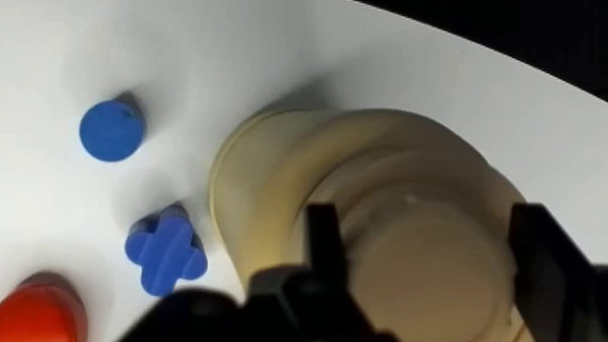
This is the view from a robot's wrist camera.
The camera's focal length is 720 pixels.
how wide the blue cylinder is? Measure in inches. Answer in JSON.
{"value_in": 1.2}
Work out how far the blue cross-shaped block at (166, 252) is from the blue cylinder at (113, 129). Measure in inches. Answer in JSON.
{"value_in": 2.8}
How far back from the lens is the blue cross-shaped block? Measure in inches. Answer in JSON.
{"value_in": 14.7}
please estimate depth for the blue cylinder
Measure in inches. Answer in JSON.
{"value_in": 13.6}
